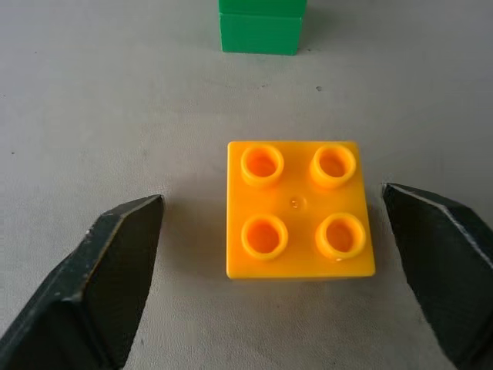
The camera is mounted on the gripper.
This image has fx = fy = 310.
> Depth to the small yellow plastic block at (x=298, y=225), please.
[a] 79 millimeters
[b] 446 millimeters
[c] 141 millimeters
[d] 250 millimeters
[a] 79 millimeters
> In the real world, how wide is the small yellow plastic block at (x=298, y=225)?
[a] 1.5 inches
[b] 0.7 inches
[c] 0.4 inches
[a] 1.5 inches
